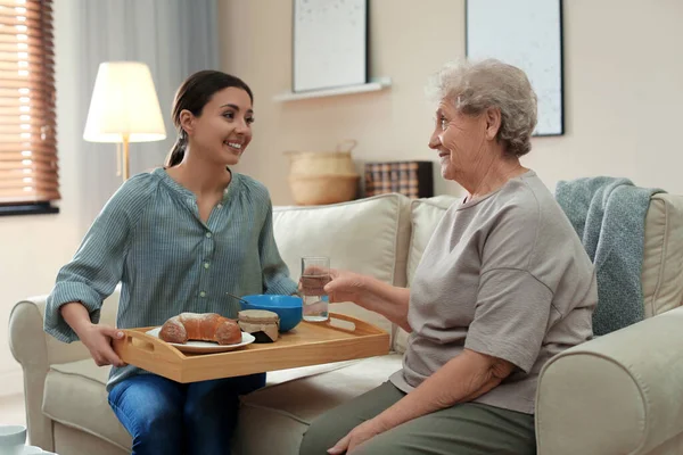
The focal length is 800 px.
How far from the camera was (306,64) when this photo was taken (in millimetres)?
3939

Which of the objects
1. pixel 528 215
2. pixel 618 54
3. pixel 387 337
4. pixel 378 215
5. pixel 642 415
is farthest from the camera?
pixel 618 54

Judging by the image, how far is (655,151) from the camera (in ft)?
9.37

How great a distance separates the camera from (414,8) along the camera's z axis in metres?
3.53

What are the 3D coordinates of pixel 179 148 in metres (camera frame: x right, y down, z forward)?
(-0.42, -0.20, 2.05)

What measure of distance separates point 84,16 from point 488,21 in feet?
6.31

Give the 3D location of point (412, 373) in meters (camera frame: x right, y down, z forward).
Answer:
(0.15, 0.30, 1.64)

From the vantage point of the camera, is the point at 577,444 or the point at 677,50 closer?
the point at 577,444

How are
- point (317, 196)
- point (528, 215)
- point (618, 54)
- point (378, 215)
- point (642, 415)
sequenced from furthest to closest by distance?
point (317, 196)
point (618, 54)
point (378, 215)
point (528, 215)
point (642, 415)

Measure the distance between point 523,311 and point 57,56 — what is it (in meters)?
3.14

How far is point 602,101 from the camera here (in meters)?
2.98

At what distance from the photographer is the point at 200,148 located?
6.41 ft

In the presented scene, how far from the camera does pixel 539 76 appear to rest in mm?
3115

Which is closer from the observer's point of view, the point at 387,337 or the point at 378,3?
the point at 387,337

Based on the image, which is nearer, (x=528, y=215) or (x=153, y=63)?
(x=528, y=215)

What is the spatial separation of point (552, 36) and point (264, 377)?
6.04 ft

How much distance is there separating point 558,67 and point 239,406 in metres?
1.90

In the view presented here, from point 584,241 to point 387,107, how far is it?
6.15 ft

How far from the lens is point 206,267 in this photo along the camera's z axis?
189 centimetres

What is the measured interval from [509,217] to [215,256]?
0.76m

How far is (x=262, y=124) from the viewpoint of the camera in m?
4.25

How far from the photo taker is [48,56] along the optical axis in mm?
3799

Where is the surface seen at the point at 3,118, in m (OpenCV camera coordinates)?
(-1.55, -0.50, 3.66)
